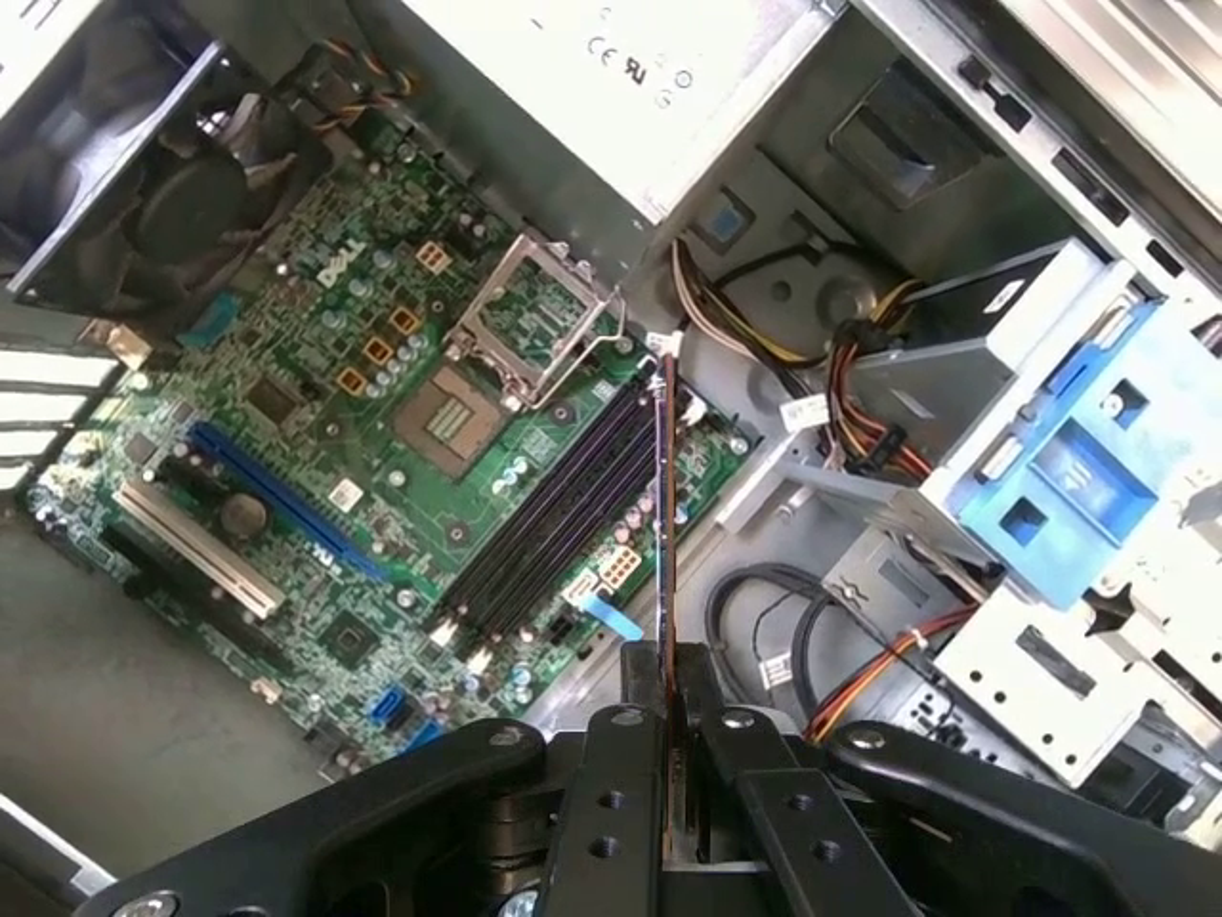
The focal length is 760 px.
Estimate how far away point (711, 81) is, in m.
0.208
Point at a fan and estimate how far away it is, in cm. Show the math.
Position in the image: (142, 195)
Opposite edges: (38, 290), (236, 63)
Size in pixels = √((236 − 38)² + (290 − 63)²) = 301 px
Real size ≈ 8.4 cm
Distance = focal length × real size ÷ size in pixels = 760 × 8.4 ÷ 301 = 21.2 cm
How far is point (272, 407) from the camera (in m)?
0.346
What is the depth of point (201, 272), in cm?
27.6
